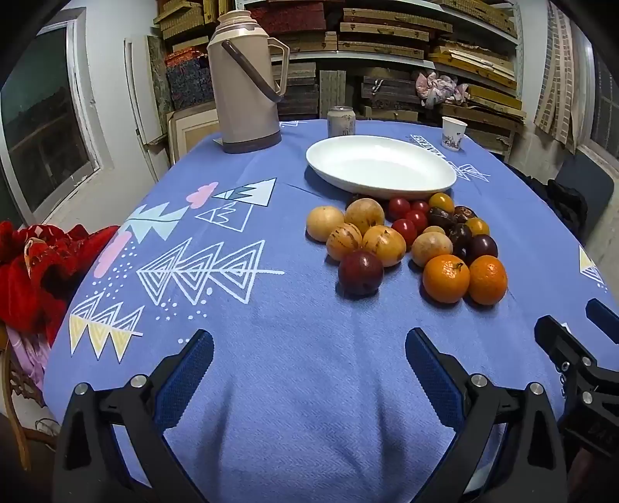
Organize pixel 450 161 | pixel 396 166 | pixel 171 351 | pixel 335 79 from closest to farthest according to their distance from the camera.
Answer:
pixel 171 351 < pixel 396 166 < pixel 450 161 < pixel 335 79

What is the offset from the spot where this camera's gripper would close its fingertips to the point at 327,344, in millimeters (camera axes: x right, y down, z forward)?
(14, 29, 50)

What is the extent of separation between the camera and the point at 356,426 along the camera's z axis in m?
0.131

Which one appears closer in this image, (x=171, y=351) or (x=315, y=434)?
(x=315, y=434)

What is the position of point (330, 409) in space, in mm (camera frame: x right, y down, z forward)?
(14, 101, 143)

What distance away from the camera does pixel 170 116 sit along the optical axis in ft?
3.839

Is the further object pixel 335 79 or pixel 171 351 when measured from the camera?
pixel 335 79

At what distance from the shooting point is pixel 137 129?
1.013 meters

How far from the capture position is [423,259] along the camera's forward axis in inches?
8.38

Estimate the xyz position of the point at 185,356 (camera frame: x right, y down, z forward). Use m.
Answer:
(-0.051, 0.038, 0.083)

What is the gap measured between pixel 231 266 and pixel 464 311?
241 millimetres

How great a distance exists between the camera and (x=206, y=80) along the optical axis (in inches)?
44.16

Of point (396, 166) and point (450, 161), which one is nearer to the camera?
point (396, 166)

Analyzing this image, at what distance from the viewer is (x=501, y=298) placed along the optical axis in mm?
173

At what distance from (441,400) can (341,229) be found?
0.173 m

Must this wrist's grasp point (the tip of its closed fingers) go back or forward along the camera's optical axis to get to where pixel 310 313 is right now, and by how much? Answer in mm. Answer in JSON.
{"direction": "forward", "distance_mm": 71}

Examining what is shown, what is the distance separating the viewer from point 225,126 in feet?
1.578

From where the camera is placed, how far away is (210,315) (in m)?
0.203

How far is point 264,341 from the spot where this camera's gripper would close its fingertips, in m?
0.072

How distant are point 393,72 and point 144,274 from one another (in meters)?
1.634

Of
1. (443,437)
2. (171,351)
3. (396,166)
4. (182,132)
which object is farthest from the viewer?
(182,132)

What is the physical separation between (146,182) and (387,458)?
1.697 m

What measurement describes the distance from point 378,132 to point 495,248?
0.519 metres

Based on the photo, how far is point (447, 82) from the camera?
97.4 centimetres

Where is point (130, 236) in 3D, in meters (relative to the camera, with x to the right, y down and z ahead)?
(-0.285, -0.042, 0.297)

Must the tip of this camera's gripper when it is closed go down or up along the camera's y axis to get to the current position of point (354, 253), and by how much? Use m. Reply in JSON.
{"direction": "up", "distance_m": 0.043}

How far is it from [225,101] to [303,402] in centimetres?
57.9
